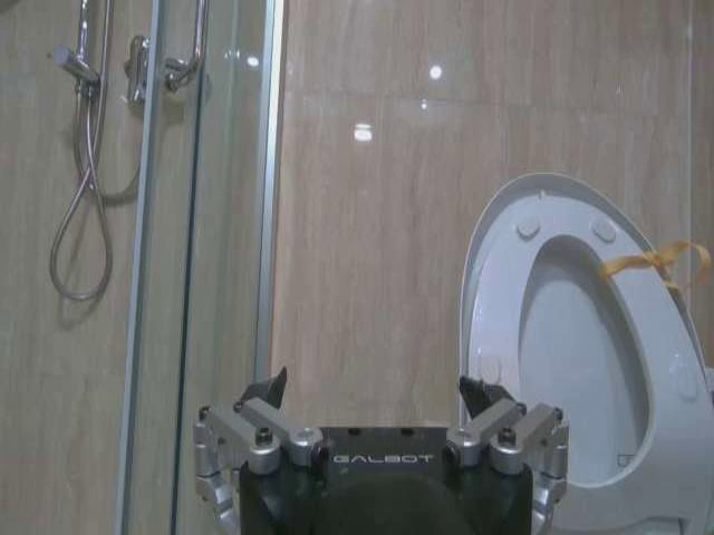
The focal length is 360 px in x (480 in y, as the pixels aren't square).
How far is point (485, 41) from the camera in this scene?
0.95m

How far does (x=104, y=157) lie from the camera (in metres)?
0.92

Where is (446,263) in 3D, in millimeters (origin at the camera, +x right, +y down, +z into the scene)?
(221, -16, 890)

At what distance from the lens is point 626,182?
0.90 m

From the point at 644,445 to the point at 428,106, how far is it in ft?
2.32

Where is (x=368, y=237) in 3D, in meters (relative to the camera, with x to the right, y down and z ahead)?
(0.028, -0.064, 0.897)

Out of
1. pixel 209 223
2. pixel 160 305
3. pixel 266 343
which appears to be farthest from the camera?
pixel 266 343

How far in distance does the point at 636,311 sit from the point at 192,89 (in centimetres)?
74.7

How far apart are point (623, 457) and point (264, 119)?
0.88 metres

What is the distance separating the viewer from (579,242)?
0.62 metres

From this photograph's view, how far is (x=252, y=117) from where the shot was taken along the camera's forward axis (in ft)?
2.72

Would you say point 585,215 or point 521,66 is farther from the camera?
point 521,66

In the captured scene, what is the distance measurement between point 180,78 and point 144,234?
221mm

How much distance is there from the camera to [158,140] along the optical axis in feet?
1.54

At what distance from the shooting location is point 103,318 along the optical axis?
2.921ft

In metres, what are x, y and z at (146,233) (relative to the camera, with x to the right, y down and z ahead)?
(-0.247, -0.034, 0.424)

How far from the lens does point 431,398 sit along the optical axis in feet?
2.78

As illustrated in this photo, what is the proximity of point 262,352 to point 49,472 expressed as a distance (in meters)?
0.55

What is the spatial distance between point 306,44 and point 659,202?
954 mm

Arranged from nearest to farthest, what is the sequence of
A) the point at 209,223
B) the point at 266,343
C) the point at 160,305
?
the point at 160,305, the point at 209,223, the point at 266,343

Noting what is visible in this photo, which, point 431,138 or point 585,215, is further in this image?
point 431,138

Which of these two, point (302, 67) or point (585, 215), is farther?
point (302, 67)

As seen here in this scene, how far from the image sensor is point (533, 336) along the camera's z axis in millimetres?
635
